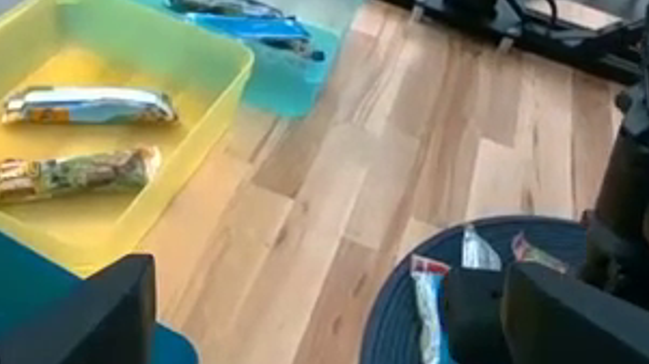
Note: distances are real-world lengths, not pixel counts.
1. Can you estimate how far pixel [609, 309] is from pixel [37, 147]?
50.0 centimeters
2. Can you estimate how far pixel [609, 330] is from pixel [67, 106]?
51.0 centimeters
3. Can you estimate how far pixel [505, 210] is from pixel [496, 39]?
28.4 centimeters
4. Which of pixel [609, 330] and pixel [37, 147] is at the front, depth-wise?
Pixel [609, 330]
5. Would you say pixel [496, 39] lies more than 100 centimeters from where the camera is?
No
